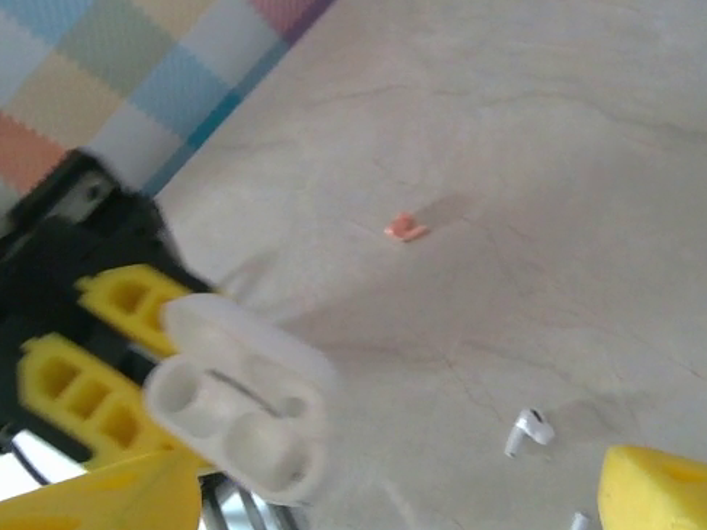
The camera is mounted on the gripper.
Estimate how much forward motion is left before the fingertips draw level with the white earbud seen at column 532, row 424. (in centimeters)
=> About 18.9 cm.
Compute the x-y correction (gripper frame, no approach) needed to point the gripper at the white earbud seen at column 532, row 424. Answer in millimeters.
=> The in-plane displacement from the gripper axis to the white earbud seen at column 532, row 424 amounts to 82 mm right and 159 mm down.
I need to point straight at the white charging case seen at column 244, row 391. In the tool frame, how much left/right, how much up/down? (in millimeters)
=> To center the white charging case seen at column 244, row 391 on the tool axis, the gripper moves 41 mm left and 28 mm down.
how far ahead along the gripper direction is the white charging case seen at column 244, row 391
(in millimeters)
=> Something like 57 mm.
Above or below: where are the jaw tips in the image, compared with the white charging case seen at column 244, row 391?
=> The jaw tips appear below the white charging case seen at column 244, row 391 in the image.
